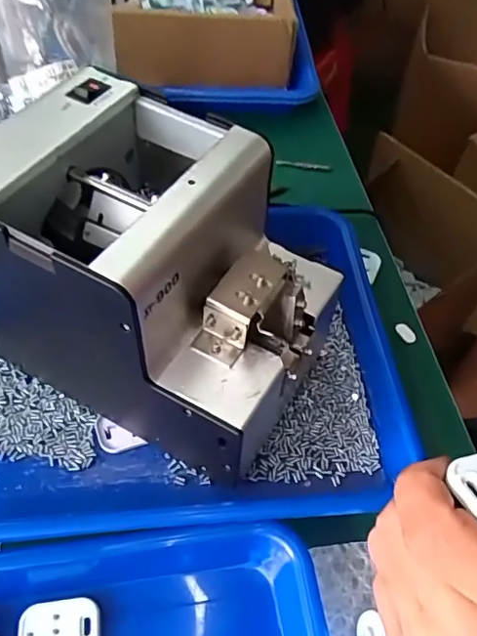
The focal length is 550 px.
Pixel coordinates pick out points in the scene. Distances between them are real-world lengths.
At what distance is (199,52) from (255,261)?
312 mm

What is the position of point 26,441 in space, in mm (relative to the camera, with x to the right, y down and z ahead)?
(-129, 76, 330)

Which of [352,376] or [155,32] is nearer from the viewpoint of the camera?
[352,376]

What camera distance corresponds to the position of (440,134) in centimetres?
163.3

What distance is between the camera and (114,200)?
0.942 ft

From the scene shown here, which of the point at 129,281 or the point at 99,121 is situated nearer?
the point at 129,281

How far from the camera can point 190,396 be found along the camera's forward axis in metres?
0.27

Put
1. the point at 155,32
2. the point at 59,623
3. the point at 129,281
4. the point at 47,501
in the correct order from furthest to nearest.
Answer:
1. the point at 155,32
2. the point at 47,501
3. the point at 59,623
4. the point at 129,281

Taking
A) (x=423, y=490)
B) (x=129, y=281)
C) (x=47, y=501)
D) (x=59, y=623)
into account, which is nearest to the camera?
(x=423, y=490)

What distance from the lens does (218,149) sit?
28.2 cm

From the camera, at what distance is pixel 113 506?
0.30 meters

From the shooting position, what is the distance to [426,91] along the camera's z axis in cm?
160.0

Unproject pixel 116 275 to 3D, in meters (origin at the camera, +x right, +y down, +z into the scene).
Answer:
(-0.049, -0.016, 0.226)

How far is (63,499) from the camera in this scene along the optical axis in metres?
0.31

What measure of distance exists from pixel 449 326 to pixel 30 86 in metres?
0.80

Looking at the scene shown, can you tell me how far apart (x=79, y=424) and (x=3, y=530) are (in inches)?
3.19

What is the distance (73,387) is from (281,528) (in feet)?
0.52

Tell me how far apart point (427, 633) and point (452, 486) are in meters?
0.05

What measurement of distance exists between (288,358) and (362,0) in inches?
48.18

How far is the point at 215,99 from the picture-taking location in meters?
0.54

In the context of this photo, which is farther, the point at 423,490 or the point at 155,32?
the point at 155,32

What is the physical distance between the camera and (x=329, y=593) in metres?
0.28

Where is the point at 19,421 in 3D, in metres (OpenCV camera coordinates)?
(-0.137, 0.065, 0.338)
